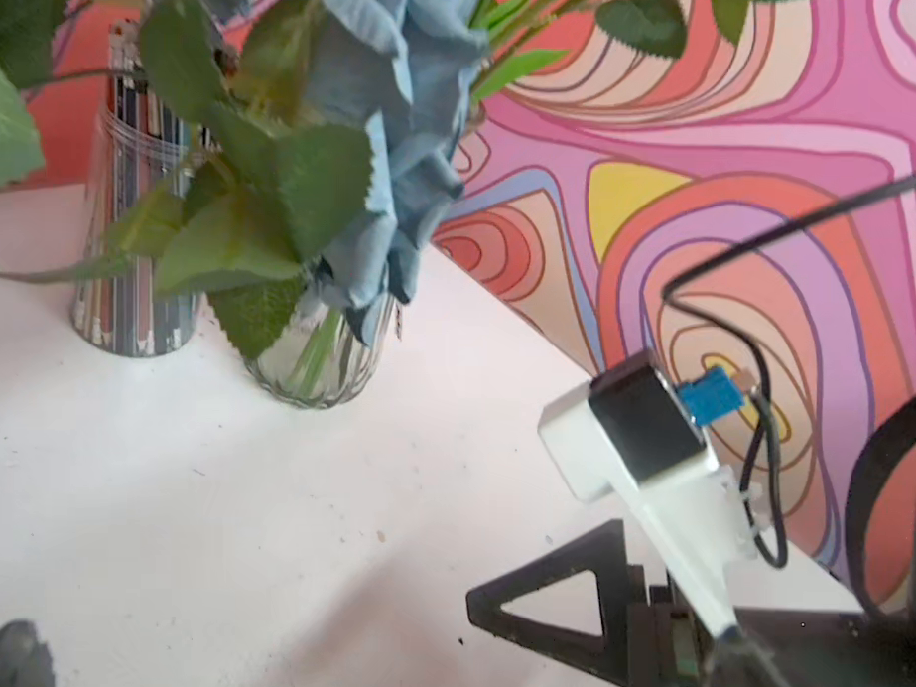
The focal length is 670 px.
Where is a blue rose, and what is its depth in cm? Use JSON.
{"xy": [398, 53], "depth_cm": 12.2}
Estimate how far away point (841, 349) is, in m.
0.564
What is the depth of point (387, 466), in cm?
44.9
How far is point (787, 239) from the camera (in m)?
0.572
